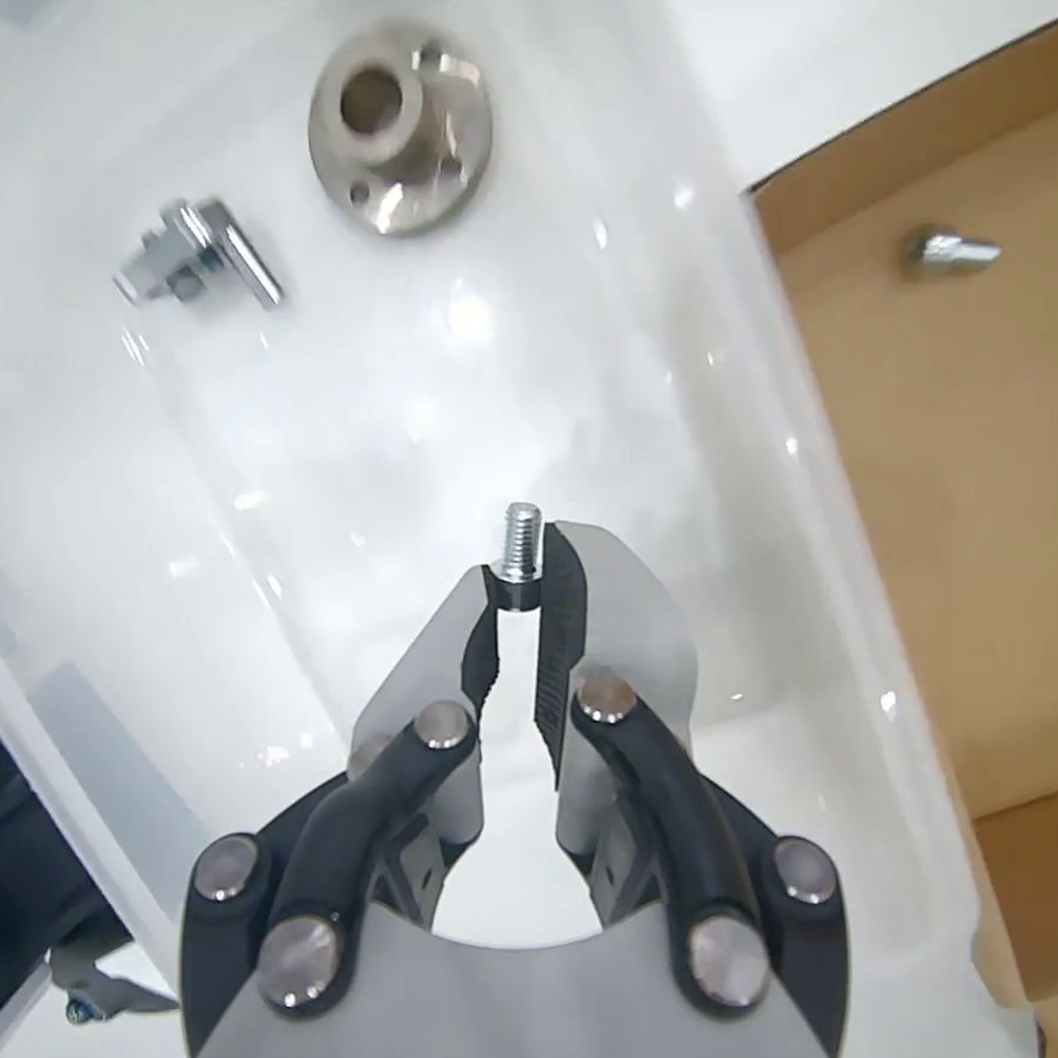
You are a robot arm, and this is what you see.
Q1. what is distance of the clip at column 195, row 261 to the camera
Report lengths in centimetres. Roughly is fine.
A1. I'd estimate 18cm.

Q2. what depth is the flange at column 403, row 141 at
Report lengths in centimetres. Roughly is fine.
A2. That's 16cm.

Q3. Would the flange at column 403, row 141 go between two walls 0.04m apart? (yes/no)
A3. No

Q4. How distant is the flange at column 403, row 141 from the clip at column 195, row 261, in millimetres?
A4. My estimate is 83mm.

